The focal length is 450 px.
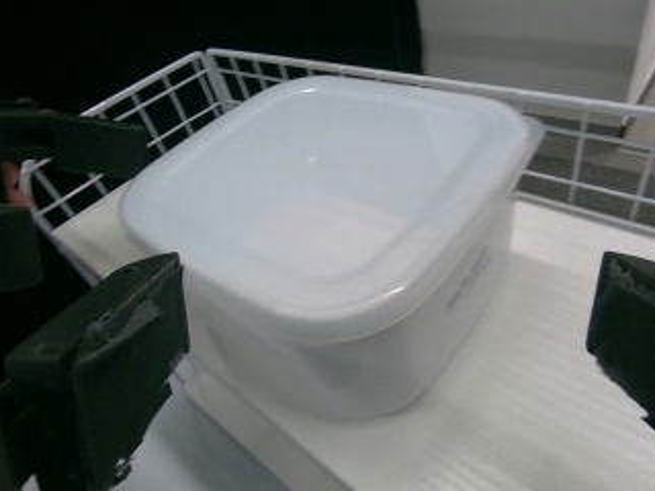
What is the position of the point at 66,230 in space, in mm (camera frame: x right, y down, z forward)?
(-166, -10, 291)

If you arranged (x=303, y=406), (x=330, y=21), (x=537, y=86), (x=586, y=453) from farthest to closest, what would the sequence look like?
(x=537, y=86) > (x=330, y=21) > (x=303, y=406) > (x=586, y=453)

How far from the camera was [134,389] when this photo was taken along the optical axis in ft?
0.235

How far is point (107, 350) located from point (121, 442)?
0.59 inches

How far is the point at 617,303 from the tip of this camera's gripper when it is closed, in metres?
0.051

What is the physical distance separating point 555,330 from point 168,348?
0.138 metres

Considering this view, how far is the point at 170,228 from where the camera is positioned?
0.164 metres

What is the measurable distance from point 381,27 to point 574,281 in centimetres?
134.7

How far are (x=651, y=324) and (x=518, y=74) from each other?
170.8 centimetres

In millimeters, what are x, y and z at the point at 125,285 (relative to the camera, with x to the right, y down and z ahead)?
(-33, 7, 75)

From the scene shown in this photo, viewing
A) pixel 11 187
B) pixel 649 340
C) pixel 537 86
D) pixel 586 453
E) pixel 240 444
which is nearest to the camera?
pixel 649 340

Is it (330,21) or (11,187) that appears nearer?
(11,187)

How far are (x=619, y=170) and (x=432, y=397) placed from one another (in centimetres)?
160.2

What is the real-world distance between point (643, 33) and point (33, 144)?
1.601 metres

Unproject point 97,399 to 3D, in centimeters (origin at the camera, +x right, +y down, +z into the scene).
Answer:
(-3.2, 2.2, 6.3)

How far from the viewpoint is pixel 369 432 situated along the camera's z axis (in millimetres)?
148

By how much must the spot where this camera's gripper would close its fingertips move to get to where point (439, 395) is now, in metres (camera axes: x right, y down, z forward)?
(0.024, 0.045, 0.040)

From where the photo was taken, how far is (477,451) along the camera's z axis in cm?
13.6

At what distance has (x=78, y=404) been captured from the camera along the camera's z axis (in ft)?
0.197

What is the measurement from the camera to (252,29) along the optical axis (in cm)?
96.4

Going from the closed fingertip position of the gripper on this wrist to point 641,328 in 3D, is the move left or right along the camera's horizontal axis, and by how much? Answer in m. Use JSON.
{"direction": "right", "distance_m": 0.040}

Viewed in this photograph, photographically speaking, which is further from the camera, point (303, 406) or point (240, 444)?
point (240, 444)

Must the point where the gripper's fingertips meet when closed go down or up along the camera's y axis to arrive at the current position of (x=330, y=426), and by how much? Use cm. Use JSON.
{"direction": "down", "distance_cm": 5.6}

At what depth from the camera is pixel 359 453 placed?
0.144m

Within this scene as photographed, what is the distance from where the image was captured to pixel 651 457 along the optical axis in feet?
0.412

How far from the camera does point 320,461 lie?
145 millimetres

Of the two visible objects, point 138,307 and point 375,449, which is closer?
point 138,307
